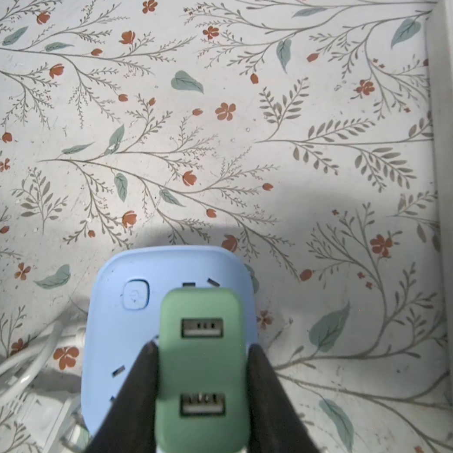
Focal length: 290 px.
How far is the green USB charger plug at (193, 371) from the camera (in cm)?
8.0
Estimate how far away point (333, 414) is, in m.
0.162
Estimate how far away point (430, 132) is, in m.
0.206
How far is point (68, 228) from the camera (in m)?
0.225
